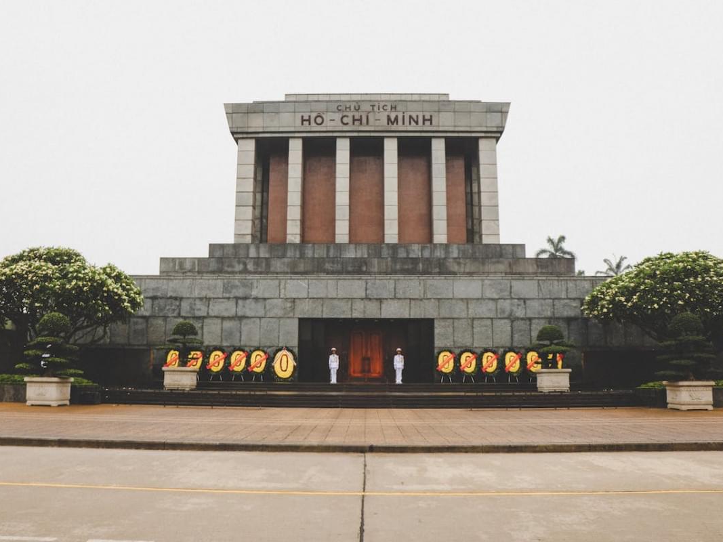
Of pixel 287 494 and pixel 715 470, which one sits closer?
pixel 287 494

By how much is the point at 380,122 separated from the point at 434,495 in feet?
110

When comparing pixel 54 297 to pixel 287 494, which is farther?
pixel 54 297

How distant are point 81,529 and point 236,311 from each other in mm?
22523

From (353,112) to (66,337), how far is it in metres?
24.4

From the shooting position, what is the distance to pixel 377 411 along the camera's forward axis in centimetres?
1983

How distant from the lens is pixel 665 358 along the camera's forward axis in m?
20.7

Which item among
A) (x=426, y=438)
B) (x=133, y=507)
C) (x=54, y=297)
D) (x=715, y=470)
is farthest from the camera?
(x=54, y=297)

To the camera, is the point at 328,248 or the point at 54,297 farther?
the point at 328,248

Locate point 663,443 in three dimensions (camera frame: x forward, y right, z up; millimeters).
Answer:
(11585, 6561, -3751)

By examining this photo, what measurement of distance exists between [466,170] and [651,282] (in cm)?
1921

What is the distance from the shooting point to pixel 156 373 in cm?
2692

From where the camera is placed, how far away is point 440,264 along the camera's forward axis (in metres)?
30.4

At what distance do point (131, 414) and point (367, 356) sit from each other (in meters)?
14.9

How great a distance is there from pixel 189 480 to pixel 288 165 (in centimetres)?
3206

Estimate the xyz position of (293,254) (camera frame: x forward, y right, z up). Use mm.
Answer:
(32106, -4103, 1011)

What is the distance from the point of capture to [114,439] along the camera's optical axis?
11.8 m

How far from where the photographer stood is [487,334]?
2761 centimetres

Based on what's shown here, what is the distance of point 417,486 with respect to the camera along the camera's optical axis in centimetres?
813

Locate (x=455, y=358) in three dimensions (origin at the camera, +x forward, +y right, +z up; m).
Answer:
(26.58, 4.68, -4.35)

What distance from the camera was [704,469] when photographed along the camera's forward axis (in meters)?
9.28

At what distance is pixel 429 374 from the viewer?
27861mm

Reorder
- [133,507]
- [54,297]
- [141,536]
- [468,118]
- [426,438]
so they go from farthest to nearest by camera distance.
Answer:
[468,118] → [54,297] → [426,438] → [133,507] → [141,536]
